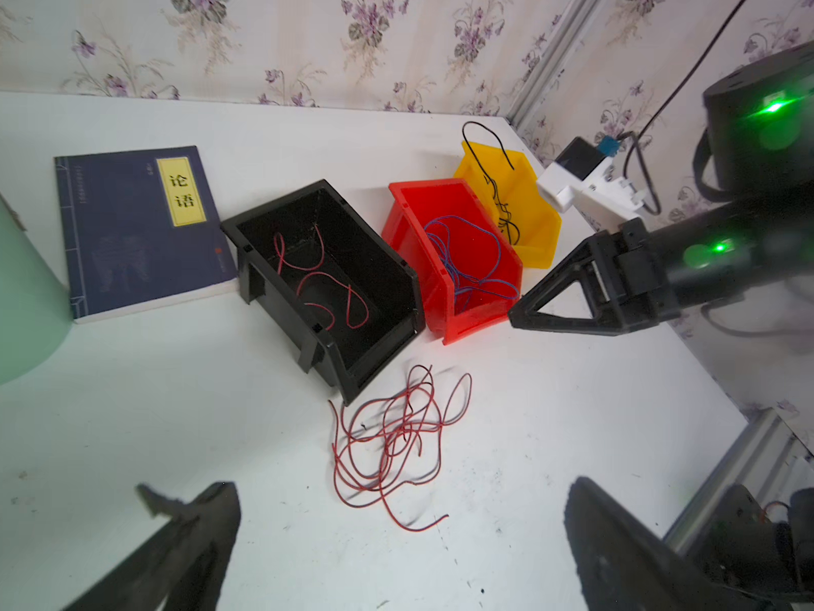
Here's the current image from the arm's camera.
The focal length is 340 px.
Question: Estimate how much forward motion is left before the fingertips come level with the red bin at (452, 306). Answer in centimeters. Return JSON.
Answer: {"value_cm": 25.7}

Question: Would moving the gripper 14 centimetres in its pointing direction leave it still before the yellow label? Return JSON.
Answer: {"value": true}

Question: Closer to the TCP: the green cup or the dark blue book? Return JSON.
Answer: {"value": "green cup"}

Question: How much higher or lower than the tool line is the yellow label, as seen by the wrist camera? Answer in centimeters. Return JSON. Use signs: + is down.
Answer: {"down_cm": -0.4}

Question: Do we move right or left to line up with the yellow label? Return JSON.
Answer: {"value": "left"}

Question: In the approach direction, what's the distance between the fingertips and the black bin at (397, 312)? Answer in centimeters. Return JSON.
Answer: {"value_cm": 27.0}

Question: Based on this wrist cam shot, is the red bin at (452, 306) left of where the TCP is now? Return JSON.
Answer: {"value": false}

